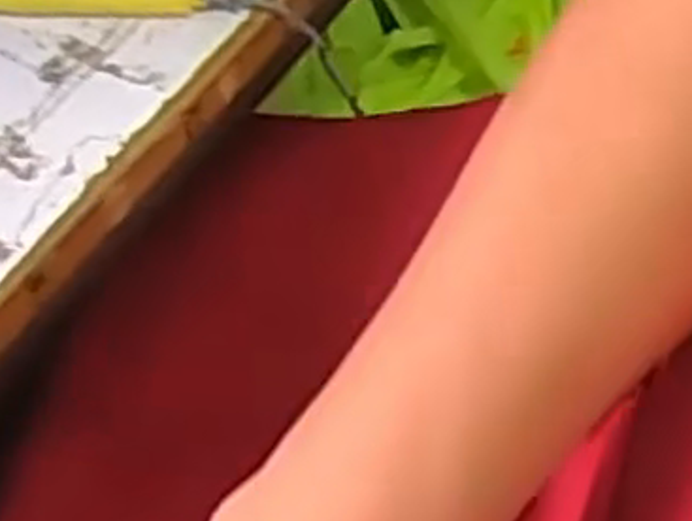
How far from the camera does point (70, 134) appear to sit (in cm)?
41.5

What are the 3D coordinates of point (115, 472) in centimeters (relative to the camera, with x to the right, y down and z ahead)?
(-8.4, 7.8, 48.3)

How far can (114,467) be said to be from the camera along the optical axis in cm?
48.3

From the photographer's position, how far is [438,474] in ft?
0.965

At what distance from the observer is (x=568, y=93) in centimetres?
29.9

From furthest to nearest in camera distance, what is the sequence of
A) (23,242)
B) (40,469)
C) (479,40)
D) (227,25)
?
1. (479,40)
2. (40,469)
3. (227,25)
4. (23,242)

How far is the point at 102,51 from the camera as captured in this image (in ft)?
1.432

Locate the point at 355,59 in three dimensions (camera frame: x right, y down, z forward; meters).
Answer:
(0.007, -0.156, 1.041)

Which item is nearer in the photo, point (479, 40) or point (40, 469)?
point (40, 469)

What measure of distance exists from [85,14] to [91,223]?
3.28 inches

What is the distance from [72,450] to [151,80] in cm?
14.7

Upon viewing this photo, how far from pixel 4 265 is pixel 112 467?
12.4 cm

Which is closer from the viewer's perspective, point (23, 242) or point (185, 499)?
point (23, 242)

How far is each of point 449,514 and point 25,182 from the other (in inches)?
7.12

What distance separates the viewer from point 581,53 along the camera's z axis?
1.000 feet

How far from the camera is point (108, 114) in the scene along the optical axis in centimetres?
42.0

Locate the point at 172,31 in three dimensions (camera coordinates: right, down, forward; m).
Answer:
(-0.057, -0.076, 0.440)

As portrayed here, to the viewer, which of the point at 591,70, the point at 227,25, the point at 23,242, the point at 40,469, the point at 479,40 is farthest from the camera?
the point at 479,40

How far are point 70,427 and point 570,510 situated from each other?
0.219 m

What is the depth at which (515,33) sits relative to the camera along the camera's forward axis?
106.5 centimetres

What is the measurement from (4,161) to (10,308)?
0.170 feet

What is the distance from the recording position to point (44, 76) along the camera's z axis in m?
0.429
